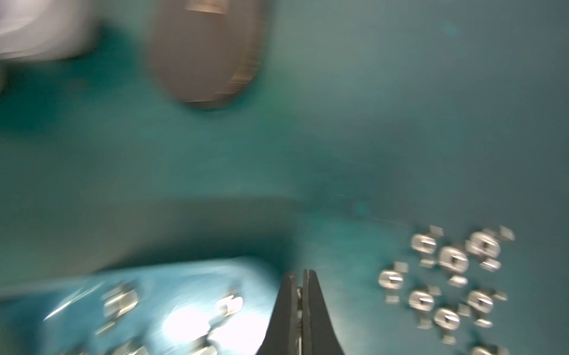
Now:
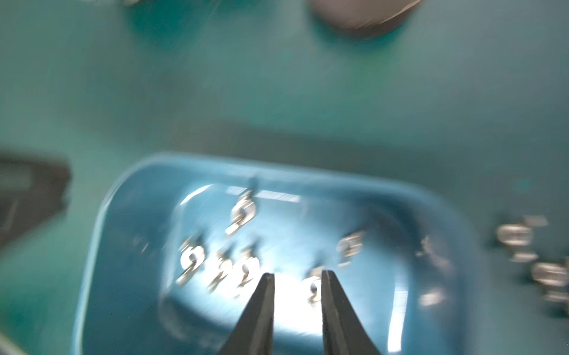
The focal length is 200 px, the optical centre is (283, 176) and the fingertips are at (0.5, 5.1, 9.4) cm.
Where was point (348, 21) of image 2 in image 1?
[194, 100]
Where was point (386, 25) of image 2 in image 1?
[238, 92]
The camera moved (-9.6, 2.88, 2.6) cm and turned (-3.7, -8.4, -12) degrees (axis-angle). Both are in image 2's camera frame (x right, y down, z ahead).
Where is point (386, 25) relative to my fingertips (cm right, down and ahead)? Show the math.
In image 1: (238, 92)
Lens distortion: small
Without the rotation = (238, 92) rotated by (3.7, 8.4, 12) degrees = (287, 73)
Disparity in x = 287 − 386 = -99 px
Pixels from centre = 287 − 283 = 4 px
Depth = (focal length × move right − pixels from centre × move ahead) ÷ disparity = (200 × (-9.6) − 4 × 2.6) ÷ (-99) = (-1920 − 10.4) ÷ (-99) = -1930.4 ÷ (-99) = 19.5 cm
Right of the camera ≈ 10.1 cm
Down from the camera ≈ -13.7 cm
From the fingertips = (right, down, depth) − fingertips = (10.1, -13.7, 19.5) − (0.5, 5.1, 9.4) = (9.6, -18.8, 10.1) cm
Between the fingers? no
